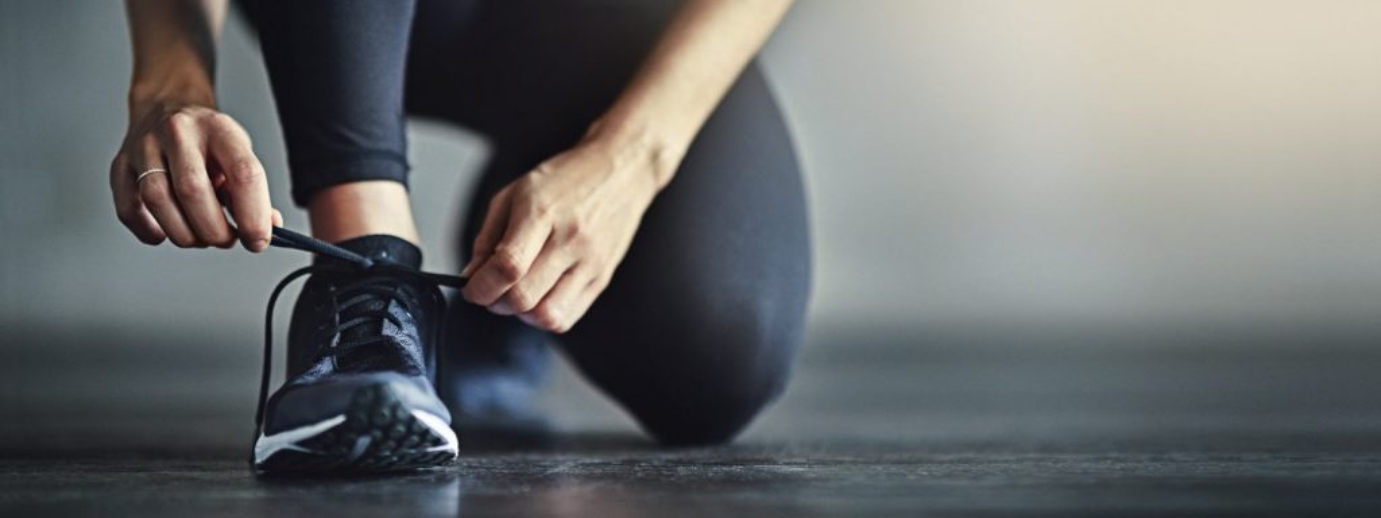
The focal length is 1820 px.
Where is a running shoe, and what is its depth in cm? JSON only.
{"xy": [355, 363], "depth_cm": 97.4}
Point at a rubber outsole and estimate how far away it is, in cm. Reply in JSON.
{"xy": [364, 440], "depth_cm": 90.7}
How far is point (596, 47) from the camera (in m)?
1.269
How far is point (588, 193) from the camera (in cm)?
105.6
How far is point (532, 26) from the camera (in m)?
1.291
